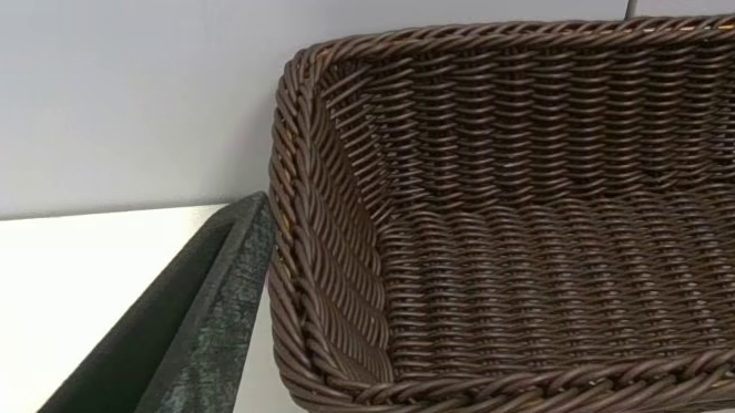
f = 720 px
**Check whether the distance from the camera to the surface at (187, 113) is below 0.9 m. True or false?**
True.

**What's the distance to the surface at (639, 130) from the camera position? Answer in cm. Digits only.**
36.7

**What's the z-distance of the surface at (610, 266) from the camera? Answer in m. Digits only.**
0.356

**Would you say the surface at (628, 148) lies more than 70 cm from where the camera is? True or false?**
False.

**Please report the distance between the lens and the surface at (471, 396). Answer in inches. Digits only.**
8.7

